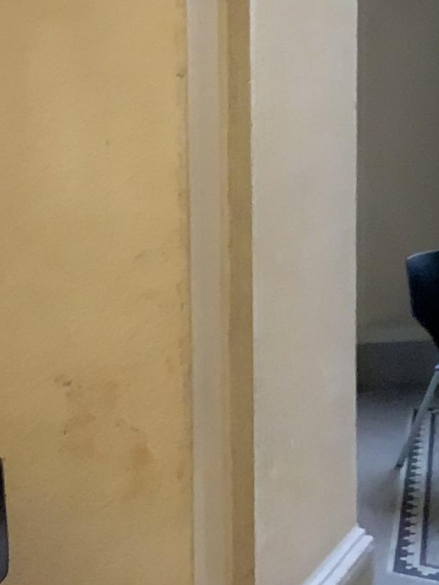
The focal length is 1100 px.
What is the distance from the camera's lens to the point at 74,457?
2364 mm

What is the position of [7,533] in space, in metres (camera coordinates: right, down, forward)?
(-0.45, 0.51, 2.42)

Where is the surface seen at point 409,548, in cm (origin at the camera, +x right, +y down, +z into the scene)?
(61, 82, 362)

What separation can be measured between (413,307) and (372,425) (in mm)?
634

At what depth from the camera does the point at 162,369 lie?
7.47 ft

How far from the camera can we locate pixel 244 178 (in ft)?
7.70

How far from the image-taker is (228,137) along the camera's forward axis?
2.32m

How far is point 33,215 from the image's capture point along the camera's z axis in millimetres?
2280

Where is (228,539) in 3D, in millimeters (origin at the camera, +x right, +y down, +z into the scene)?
(21, 536, 2477)

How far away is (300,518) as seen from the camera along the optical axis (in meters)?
2.80

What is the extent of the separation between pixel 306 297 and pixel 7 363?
75 centimetres

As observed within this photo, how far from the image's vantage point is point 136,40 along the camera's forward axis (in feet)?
7.08

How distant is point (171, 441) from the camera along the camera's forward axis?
7.56 feet

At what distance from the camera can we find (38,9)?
86.3 inches
